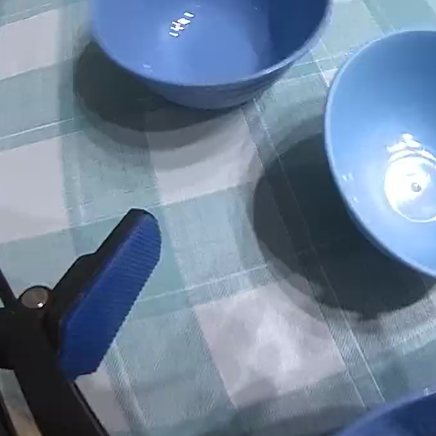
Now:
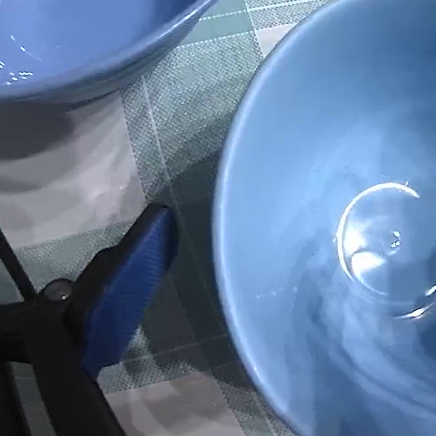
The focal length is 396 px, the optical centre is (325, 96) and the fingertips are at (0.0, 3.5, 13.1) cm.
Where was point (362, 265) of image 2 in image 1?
[398, 200]
